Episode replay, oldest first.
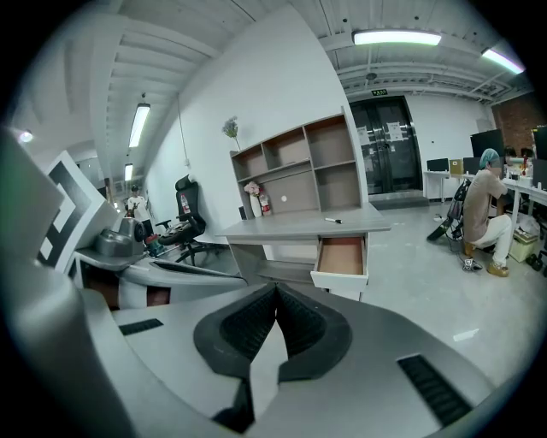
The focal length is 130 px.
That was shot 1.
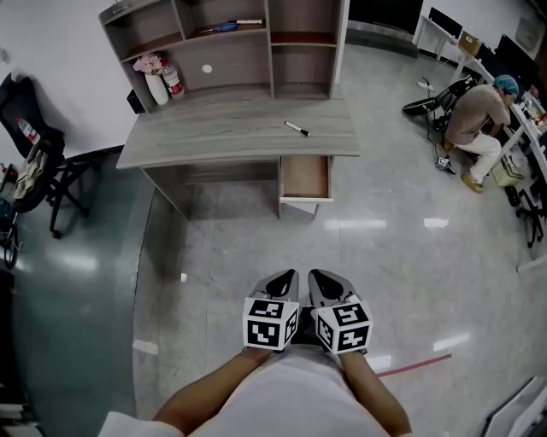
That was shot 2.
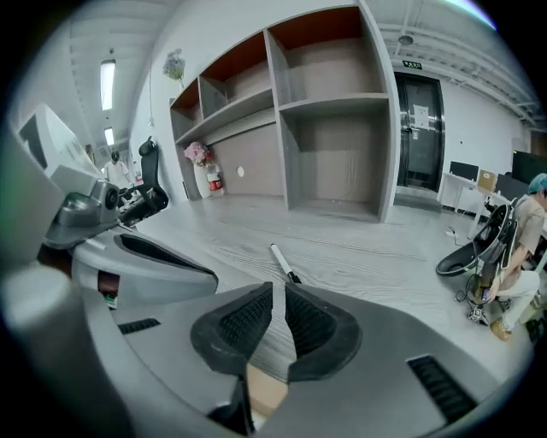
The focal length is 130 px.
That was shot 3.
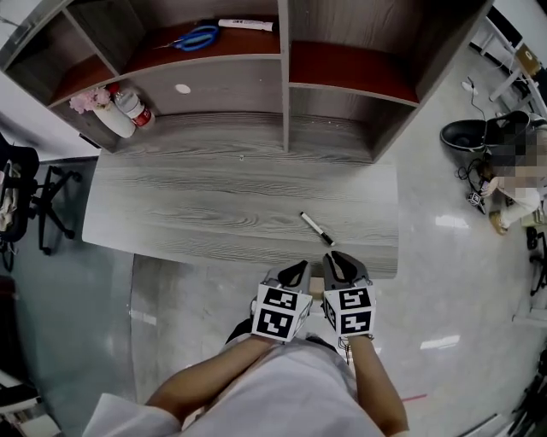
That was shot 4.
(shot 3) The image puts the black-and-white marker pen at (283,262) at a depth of 7.3 inches.
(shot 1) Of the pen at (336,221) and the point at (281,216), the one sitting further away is the point at (281,216).
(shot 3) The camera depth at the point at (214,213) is 16.6 inches.
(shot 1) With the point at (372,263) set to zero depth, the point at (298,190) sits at -5.7 inches.
